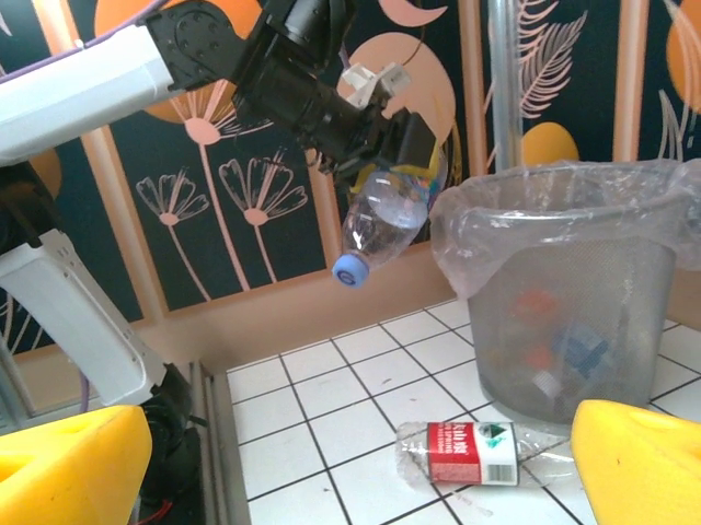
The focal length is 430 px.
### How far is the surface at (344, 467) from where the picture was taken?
The surface at (344, 467) sits about 52.1 cm away.

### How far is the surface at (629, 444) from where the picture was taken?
The surface at (629, 444) sits about 7.5 cm away.

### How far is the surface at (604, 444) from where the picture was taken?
The surface at (604, 444) sits about 8.2 cm away.

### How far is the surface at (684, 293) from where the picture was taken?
The surface at (684, 293) sits about 67.1 cm away.

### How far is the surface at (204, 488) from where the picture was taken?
The surface at (204, 488) sits about 50.4 cm away.

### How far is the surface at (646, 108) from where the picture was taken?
The surface at (646, 108) sits about 65.2 cm away.

